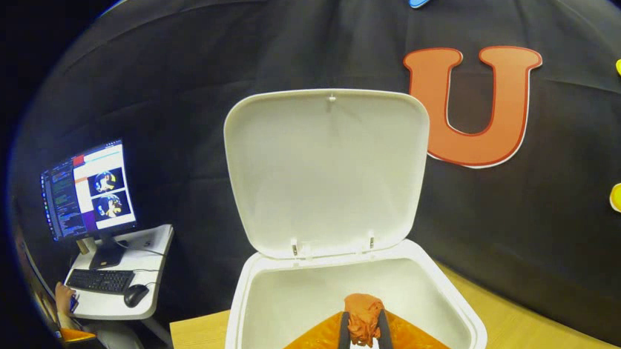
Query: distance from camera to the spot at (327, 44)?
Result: Estimated at 55.8 centimetres.
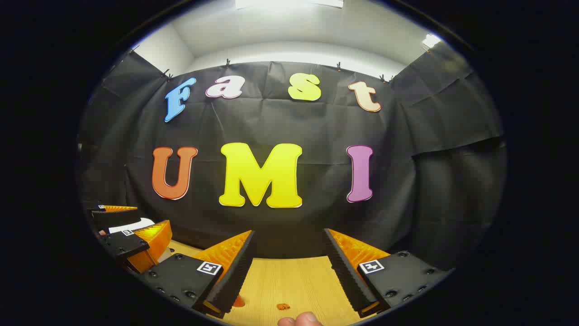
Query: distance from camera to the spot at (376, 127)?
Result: Estimated at 68.2 centimetres.
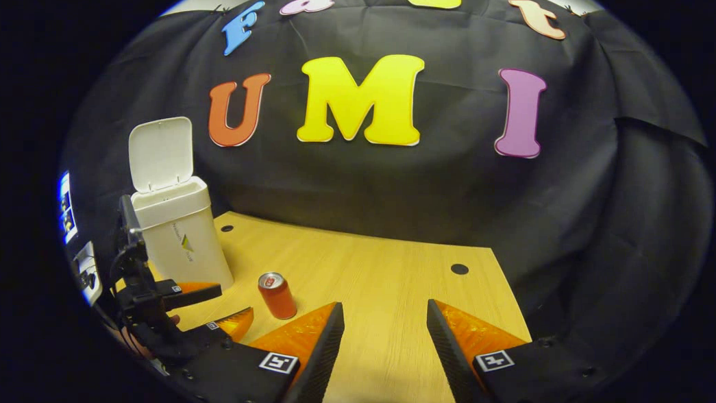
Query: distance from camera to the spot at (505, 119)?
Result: Estimated at 43.0 centimetres.
